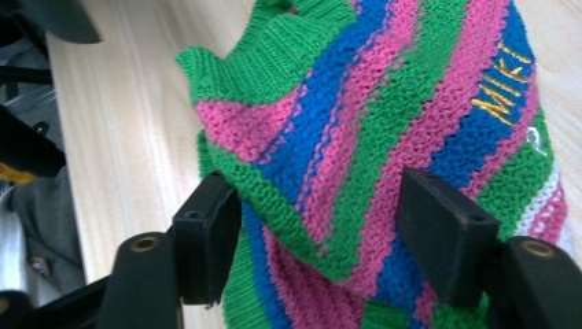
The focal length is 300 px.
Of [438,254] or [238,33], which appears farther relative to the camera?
[238,33]

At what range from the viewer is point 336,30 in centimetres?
9.5

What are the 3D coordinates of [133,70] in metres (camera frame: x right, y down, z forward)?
(-0.096, -0.057, 0.181)

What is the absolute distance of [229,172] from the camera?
0.079 meters

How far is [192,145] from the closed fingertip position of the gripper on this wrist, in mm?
74

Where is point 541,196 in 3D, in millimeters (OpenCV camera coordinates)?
(71, 9, 83)

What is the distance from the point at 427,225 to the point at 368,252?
0.020 metres

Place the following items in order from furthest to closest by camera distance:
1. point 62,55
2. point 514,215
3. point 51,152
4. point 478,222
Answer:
point 51,152
point 62,55
point 514,215
point 478,222

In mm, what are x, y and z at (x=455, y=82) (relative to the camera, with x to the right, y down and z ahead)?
(51, -25, 91)

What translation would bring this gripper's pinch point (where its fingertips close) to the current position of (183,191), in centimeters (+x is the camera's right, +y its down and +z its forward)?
(-6.2, 0.7, 3.4)

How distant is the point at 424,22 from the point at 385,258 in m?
0.094

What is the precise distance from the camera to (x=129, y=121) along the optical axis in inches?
6.64

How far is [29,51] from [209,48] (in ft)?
4.982

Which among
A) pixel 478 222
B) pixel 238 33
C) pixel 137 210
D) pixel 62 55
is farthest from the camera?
pixel 62 55

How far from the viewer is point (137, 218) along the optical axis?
147mm

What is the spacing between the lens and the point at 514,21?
0.103 meters

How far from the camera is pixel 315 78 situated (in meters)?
0.095

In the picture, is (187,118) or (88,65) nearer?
(187,118)

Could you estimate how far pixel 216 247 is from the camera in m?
0.069

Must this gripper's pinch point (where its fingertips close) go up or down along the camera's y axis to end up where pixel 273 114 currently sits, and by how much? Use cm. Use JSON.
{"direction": "up", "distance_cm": 2.3}

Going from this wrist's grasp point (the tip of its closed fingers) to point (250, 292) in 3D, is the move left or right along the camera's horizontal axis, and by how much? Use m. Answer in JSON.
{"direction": "left", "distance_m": 0.022}

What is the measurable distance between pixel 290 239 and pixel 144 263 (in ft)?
0.127

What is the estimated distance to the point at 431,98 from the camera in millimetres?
86

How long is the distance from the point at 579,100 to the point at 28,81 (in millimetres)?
1479

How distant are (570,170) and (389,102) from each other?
84 mm

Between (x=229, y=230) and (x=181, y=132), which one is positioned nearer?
(x=229, y=230)

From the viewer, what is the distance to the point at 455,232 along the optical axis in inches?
2.52
